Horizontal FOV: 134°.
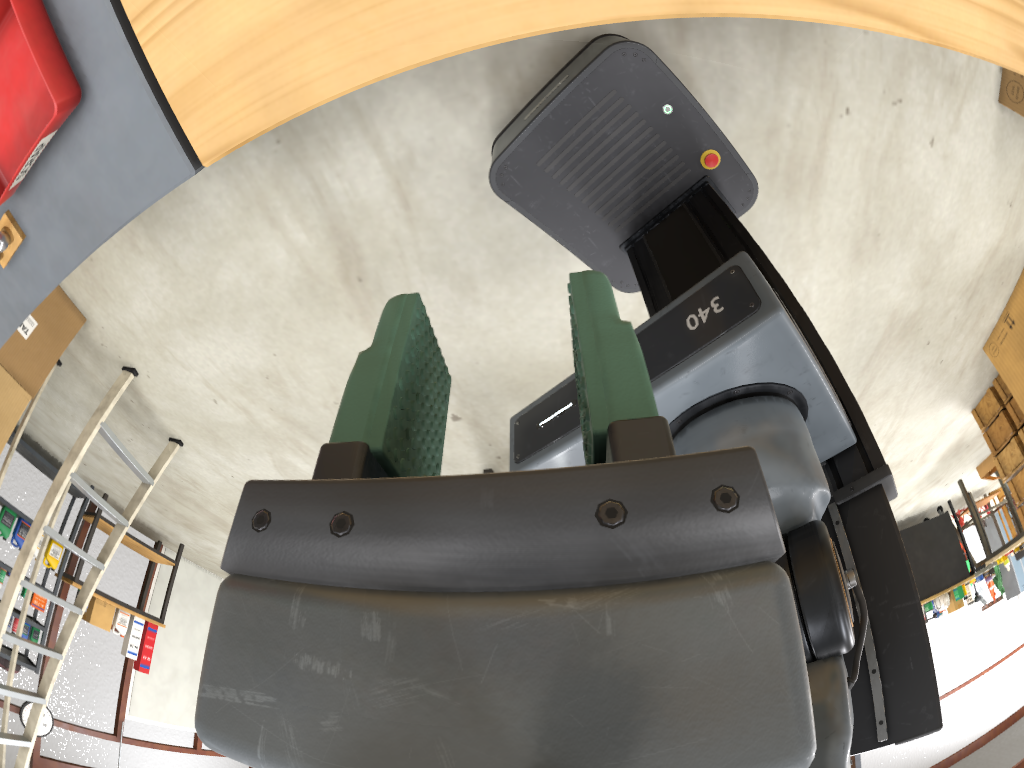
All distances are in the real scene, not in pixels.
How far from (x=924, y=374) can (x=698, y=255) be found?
212.0cm

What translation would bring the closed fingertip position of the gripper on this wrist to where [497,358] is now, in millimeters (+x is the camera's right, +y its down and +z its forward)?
(-51, -79, 1503)

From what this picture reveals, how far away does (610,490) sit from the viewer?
6.4cm

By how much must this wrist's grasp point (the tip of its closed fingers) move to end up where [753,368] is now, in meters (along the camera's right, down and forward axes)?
(0.193, 0.004, 0.180)

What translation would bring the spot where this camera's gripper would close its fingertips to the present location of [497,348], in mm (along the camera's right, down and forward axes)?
(-50, -113, 1464)

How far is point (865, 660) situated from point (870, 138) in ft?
4.571

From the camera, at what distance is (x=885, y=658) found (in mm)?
270

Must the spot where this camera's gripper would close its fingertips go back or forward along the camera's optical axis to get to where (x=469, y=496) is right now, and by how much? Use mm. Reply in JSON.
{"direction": "back", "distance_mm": 63}

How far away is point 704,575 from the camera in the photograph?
5.3cm

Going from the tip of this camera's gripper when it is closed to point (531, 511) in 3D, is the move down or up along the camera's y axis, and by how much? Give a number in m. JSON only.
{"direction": "down", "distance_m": 0.035}

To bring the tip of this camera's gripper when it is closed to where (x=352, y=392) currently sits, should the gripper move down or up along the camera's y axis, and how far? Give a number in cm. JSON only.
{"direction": "down", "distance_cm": 1.8}

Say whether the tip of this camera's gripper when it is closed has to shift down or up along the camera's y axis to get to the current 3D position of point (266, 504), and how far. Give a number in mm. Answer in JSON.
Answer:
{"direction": "down", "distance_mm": 38}

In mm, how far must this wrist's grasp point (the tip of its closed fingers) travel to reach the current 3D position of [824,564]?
269

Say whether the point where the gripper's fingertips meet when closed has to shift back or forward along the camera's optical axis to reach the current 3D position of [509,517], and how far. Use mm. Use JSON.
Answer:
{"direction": "back", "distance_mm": 67}

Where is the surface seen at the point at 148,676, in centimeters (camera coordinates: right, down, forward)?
(-455.2, 366.3, 325.5)

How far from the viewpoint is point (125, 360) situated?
162.4 centimetres

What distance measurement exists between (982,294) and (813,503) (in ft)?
7.633

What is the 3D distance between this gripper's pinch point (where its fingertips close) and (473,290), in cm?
130.3

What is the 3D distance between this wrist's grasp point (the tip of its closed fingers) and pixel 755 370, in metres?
0.267

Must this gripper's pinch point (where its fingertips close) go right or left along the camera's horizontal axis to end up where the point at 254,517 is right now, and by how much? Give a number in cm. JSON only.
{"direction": "left", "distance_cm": 4.5}
